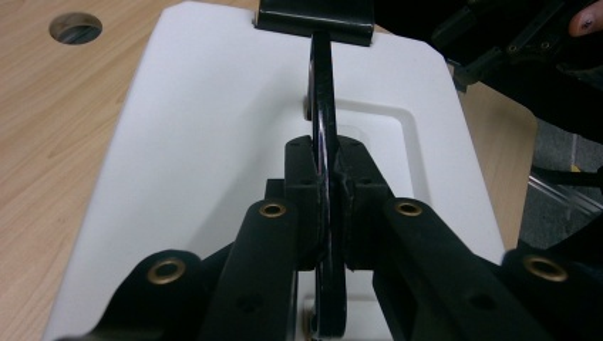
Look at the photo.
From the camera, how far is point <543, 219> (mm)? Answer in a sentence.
In this image, the depth of point <543, 219> is roughly 1063 mm.
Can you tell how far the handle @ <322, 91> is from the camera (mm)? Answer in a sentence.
By my estimate, the handle @ <322, 91> is 124 mm from the camera.
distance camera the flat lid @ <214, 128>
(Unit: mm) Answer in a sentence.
The z-distance from the camera to the flat lid @ <214, 128> is 157 mm.
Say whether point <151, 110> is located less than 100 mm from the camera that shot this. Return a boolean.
false
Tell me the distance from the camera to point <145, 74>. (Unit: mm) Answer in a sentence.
Point <145, 74> has a depth from the camera of 160 mm.
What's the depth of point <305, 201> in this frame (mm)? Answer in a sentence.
Measured from the camera, point <305, 201> is 83 mm away.
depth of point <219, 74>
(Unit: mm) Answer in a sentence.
Measured from the camera, point <219, 74> is 171 mm away.
